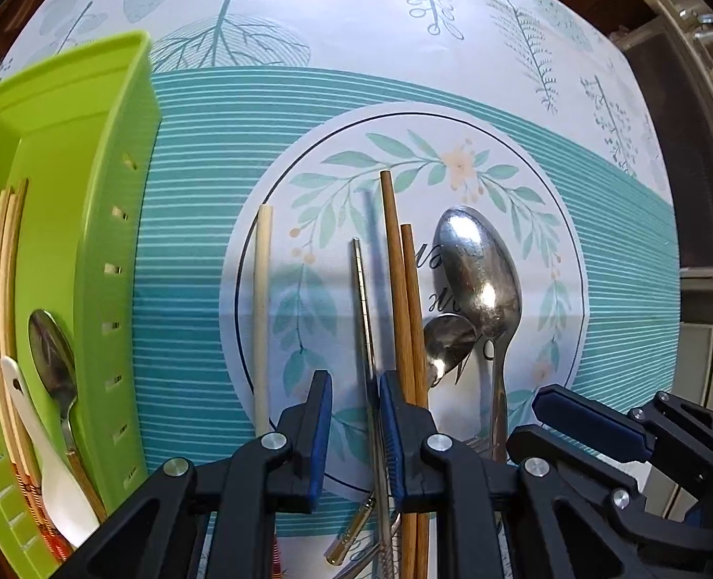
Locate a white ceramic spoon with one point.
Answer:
(48,458)

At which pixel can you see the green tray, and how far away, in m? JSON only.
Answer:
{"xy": [108, 198], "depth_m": 0.077}

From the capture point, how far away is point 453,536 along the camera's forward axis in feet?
0.15

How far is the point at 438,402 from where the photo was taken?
139mm

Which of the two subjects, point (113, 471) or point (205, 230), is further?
point (205, 230)

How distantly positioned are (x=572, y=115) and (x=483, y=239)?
15.2 cm

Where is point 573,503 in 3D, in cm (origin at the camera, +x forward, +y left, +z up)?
(5.0, -5.2, -4.9)

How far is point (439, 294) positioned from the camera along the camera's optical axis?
140 millimetres

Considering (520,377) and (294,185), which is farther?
(520,377)

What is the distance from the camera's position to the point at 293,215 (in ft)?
0.41

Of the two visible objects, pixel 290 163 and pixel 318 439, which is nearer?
pixel 318 439

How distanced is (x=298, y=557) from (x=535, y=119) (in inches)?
11.39

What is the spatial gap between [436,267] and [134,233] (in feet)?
0.43

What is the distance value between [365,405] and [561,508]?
0.09 metres

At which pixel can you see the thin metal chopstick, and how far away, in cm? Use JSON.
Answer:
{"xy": [364, 313], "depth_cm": 13.0}

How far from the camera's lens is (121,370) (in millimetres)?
95

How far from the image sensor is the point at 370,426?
0.429 feet

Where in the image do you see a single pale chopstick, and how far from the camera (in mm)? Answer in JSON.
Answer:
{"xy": [264, 313], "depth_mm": 122}

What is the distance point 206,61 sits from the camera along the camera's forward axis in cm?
11.6

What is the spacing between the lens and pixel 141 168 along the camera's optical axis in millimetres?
103

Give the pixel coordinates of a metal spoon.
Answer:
[53, 354]

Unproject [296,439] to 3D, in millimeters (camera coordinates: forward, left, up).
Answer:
(81, 17, -41)
